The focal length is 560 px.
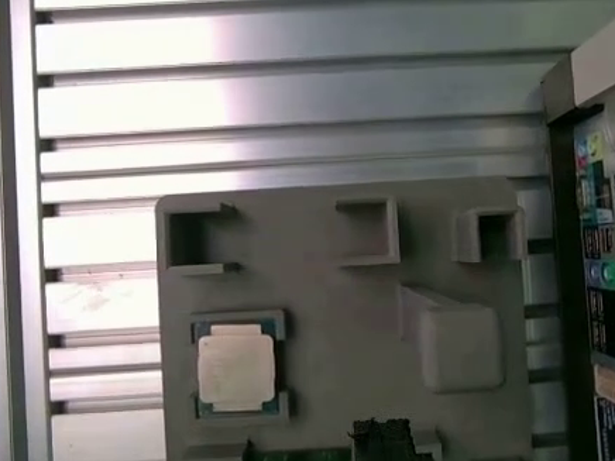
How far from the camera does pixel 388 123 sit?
13.50 inches

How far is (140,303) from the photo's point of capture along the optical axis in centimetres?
34.7

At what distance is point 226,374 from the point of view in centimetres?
32.2

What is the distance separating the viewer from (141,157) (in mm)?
350

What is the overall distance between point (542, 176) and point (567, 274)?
0.204 ft

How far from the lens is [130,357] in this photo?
347 millimetres

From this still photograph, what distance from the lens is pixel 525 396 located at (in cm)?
32.9

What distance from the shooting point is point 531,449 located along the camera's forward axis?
328 millimetres

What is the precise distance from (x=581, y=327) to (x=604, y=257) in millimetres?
49

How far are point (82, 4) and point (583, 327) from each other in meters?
0.36

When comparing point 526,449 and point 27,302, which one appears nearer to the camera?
point 526,449

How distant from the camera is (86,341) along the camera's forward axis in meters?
0.35

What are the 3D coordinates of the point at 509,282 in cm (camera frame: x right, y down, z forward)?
(12.3, 3.2, 33.2)

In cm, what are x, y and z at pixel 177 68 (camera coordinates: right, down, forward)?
(-8.0, -10.0, 34.9)

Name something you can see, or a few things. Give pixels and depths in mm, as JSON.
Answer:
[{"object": "tabletop", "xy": [248, 92], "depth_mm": 347}]

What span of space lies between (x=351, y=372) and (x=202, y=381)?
8.6cm
